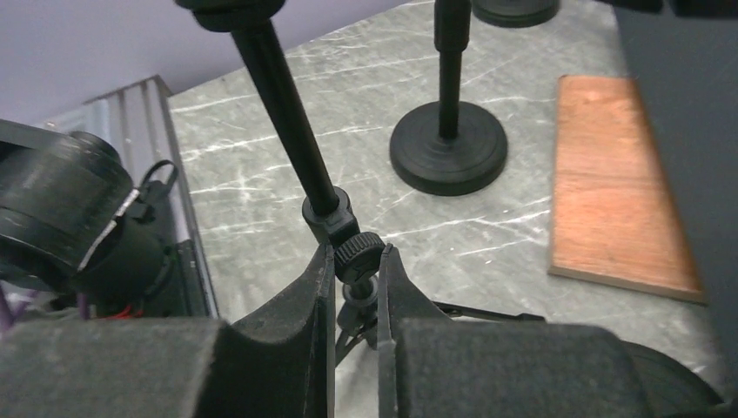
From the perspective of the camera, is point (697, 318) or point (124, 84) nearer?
point (697, 318)

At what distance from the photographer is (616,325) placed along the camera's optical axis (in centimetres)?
25.4

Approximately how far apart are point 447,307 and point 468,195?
0.103 metres

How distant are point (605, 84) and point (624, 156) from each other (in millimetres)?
94

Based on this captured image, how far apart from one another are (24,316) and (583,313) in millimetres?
435

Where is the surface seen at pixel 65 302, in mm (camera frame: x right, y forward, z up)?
(-259, 312, -80)

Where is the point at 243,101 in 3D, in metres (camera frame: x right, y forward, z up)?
(-0.157, 0.444, 0.125)

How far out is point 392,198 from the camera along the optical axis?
33.7 centimetres

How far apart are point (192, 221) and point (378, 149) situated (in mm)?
187

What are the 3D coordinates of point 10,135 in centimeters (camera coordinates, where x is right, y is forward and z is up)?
(-20.8, 21.3, 4.1)

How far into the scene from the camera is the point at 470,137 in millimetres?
338

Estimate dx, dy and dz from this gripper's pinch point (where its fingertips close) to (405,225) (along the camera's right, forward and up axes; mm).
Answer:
(30, 170, 4)

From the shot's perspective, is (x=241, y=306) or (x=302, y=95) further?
(x=302, y=95)

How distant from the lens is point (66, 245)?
210 millimetres

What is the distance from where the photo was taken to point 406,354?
3.3 cm

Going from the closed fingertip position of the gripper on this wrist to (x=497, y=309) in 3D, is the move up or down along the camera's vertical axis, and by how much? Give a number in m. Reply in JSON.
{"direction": "down", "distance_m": 0.055}

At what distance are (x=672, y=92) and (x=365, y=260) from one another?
0.307 m

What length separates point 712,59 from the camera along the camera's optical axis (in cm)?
27.3

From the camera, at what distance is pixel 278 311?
0.084 metres

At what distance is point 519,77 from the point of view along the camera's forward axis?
0.406m

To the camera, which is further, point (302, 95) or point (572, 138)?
point (302, 95)

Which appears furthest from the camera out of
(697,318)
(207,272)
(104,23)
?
(104,23)

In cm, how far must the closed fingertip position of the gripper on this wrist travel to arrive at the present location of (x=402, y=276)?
4.2

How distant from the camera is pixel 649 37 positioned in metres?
0.337

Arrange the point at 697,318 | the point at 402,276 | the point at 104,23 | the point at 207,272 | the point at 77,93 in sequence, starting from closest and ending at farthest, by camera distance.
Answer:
the point at 402,276
the point at 697,318
the point at 207,272
the point at 104,23
the point at 77,93

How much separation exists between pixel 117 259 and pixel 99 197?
5.7 centimetres

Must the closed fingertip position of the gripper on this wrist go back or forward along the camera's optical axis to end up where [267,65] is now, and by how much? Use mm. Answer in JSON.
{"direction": "back", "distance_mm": 61}
